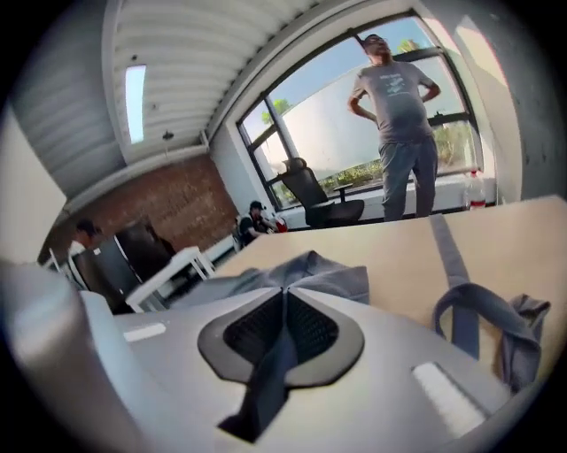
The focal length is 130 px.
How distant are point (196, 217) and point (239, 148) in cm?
178.1

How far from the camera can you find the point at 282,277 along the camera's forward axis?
0.774 ft

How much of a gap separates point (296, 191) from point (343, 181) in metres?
0.990

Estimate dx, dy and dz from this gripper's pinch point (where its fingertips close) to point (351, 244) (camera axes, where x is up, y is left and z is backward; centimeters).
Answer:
(0.8, -14.5, -16.6)

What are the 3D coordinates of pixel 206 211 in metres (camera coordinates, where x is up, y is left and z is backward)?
(0.287, 1.896, -2.849)

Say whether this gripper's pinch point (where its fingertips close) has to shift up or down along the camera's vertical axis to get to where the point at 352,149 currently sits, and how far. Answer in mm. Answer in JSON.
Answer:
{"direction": "up", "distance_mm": 1059}

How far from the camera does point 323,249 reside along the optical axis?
1.004 feet

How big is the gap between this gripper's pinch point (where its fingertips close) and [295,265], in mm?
145

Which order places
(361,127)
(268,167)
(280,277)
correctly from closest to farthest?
(280,277), (361,127), (268,167)

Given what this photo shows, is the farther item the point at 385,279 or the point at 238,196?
the point at 238,196

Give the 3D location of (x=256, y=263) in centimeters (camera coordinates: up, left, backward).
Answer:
(-11.9, 9.4, -38.9)

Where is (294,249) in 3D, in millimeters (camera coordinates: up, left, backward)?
(-70, -19, -370)

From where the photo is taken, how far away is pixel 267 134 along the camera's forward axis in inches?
83.66

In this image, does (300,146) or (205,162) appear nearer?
(300,146)

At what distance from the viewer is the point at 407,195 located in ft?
3.766

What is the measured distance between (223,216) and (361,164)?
3089 mm

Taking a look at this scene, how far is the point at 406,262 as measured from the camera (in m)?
0.161

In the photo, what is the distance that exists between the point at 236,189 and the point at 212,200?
67.5cm

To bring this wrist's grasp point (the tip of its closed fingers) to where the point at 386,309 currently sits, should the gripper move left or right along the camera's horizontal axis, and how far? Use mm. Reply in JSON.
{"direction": "right", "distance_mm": 125}

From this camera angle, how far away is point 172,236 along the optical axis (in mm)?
2279

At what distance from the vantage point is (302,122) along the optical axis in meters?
1.737

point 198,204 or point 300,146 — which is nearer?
point 300,146

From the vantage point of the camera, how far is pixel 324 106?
144.6cm

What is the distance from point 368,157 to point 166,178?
375.4 cm

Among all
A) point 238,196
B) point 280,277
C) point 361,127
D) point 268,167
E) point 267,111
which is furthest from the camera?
point 238,196

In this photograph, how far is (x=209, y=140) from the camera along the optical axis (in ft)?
8.449

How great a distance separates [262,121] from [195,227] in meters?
2.602
